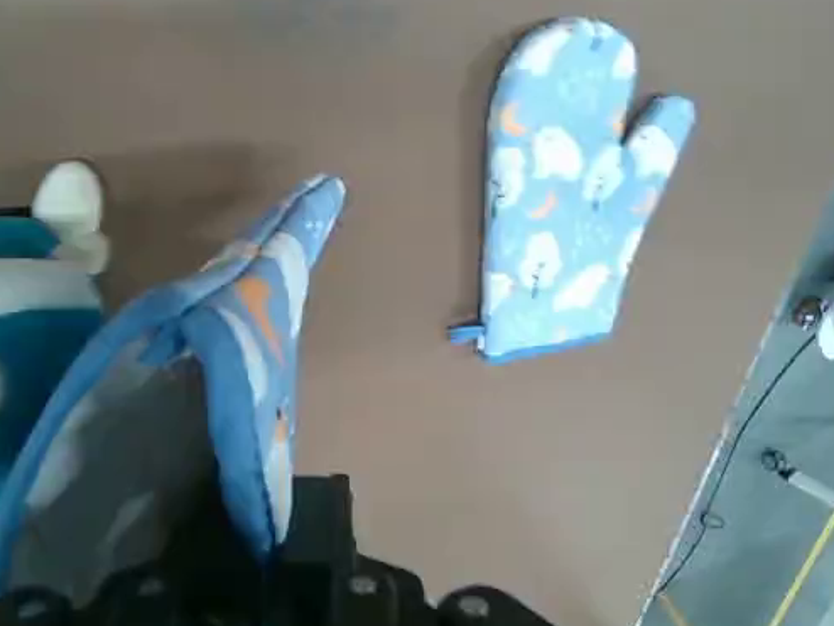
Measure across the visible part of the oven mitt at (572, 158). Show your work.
Physical size ≈ 25.5 cm
Opposite edges: (493, 359), (622, 34)
Size in the image = √((622 - 493)² + (359 - 34)²) = 350 px
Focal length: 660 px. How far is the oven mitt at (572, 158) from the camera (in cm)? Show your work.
Distance from the camera = focal length · physical size / size in the image = 660 · 25.5 / 350 = 48.1 cm
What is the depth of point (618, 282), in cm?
54.1
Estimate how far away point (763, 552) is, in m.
2.52
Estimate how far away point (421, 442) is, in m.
0.59
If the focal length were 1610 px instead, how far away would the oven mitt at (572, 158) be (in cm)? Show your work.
Distance from the camera = focal length · physical size / size in the image = 1610 · 25.5 / 350 = 117.3 cm
